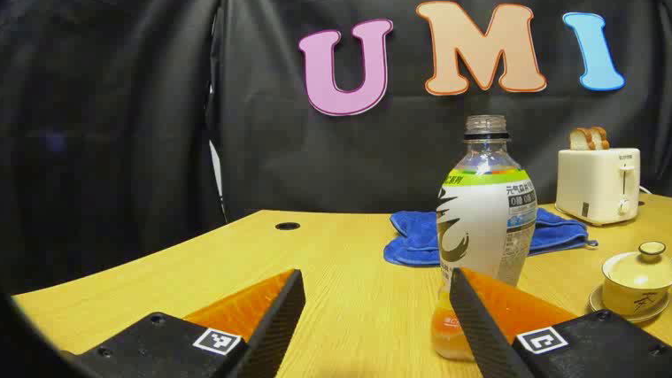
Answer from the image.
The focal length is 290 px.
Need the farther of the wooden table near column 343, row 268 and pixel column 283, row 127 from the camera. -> Between pixel column 283, row 127 and the wooden table near column 343, row 268, the one that lies farther from the camera is pixel column 283, row 127.
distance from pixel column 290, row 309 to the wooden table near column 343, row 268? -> The estimated distance from the wooden table near column 343, row 268 to pixel column 290, row 309 is 30.6 centimeters.
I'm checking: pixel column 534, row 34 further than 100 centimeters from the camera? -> Nope.
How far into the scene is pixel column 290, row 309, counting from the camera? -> Relative to the camera, pixel column 290, row 309 sits at a depth of 11.6 centimeters.
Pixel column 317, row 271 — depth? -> The depth at pixel column 317, row 271 is 40.7 centimeters.
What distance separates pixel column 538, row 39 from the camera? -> Pixel column 538, row 39 lies at roughly 53.2 centimeters from the camera.
